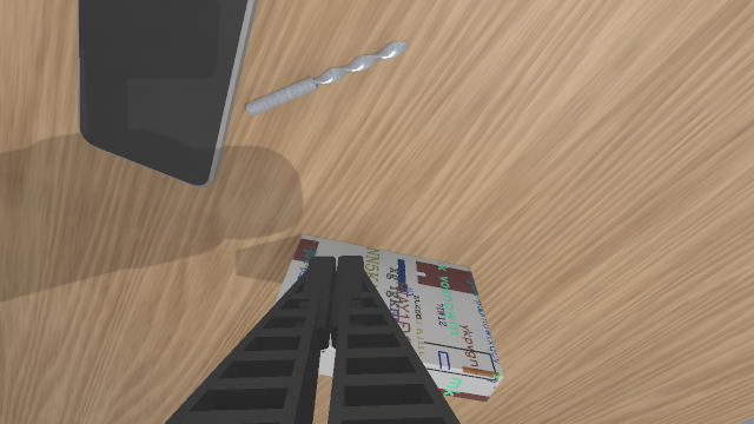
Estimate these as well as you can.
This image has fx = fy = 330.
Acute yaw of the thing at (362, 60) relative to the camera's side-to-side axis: 21°
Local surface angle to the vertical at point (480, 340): 0°
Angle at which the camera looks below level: 59°
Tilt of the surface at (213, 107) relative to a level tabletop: 0°
